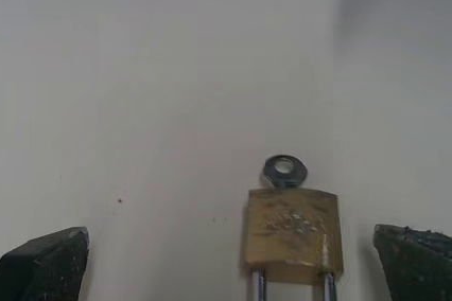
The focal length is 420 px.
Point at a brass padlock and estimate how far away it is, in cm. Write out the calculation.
Location: (293, 245)
Endpoints: (244, 252), (341, 252)
Apparent size = 341 − 244 = 97 px
Real size ≈ 2.3 cm
Distance from the camera = focal length × real size / apparent size = 420 × 2.3 / 97 = 10.0 cm
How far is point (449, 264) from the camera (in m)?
0.072
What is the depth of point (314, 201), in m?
0.108
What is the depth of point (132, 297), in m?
0.108
